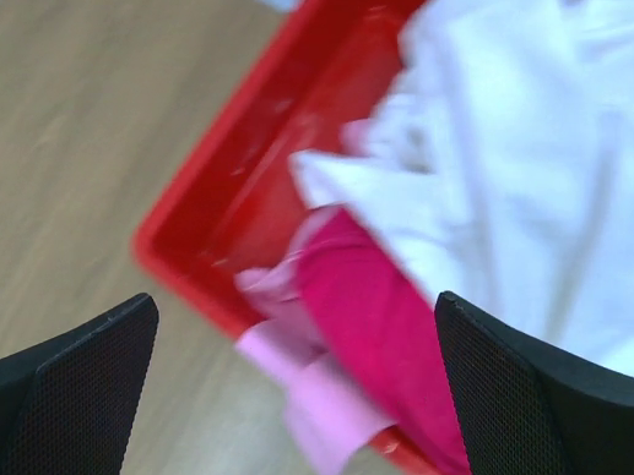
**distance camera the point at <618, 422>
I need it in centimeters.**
6.2 cm

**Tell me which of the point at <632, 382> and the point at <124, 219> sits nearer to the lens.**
the point at <632, 382>

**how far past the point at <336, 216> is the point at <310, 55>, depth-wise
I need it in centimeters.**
6.3 cm

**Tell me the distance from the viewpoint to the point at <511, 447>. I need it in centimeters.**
9.6 cm

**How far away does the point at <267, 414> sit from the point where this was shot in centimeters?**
37.4 cm

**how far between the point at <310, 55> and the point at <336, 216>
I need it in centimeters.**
13.7 cm

